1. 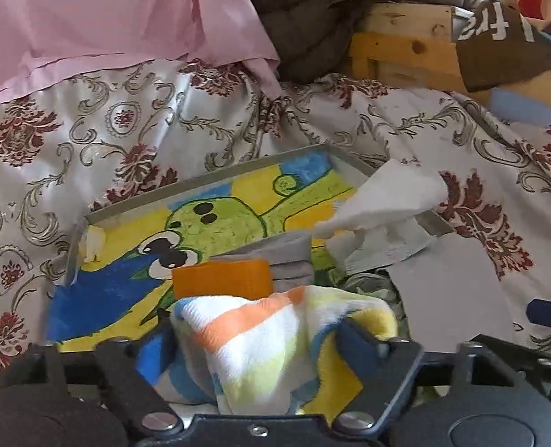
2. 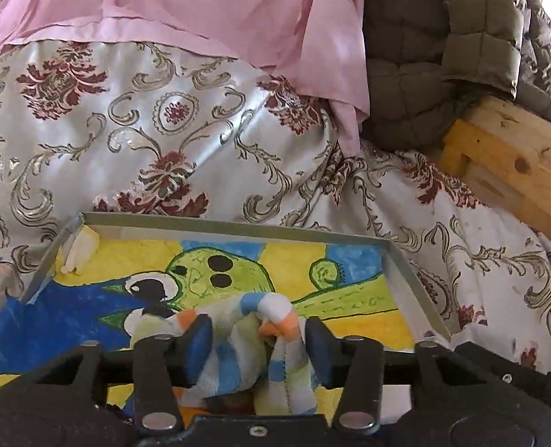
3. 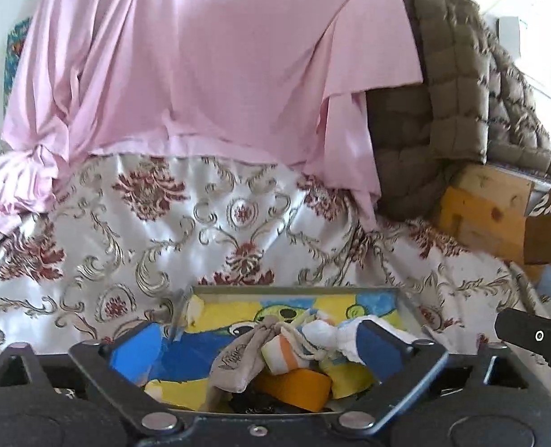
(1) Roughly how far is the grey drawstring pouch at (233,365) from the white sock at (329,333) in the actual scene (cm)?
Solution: They're about 9.4 cm apart.
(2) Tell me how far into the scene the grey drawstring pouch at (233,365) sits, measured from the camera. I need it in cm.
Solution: 28.3 cm from the camera.
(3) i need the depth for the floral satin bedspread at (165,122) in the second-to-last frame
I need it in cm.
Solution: 39.3 cm.
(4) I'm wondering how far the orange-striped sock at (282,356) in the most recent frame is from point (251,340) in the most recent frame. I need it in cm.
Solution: roughly 3.8 cm
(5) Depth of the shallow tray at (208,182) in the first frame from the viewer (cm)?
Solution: The shallow tray at (208,182) in the first frame sits about 41.2 cm away.
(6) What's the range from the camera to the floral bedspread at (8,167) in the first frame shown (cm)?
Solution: That's 37.2 cm.
